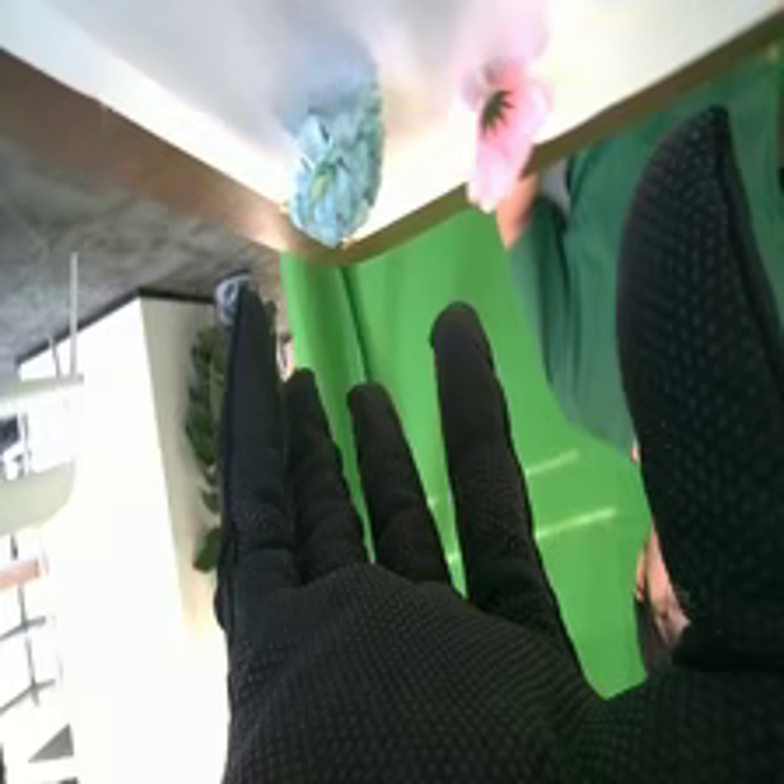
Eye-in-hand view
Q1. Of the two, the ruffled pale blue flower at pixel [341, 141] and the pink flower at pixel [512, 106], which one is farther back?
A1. The pink flower.

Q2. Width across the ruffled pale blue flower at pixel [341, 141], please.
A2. ~3.0cm.

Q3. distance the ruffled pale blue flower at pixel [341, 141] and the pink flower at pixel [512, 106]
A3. ~8.2cm.

